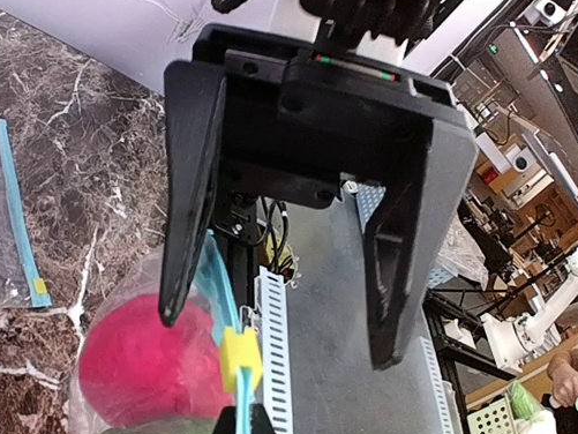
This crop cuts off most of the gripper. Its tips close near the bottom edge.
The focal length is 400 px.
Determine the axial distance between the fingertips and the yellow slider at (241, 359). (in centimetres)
approximately 0.8 cm

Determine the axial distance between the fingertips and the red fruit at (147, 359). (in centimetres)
approximately 4.7 cm

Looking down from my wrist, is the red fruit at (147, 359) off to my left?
yes

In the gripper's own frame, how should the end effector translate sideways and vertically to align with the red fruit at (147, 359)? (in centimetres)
left by 3.7 cm, down by 2.6 cm

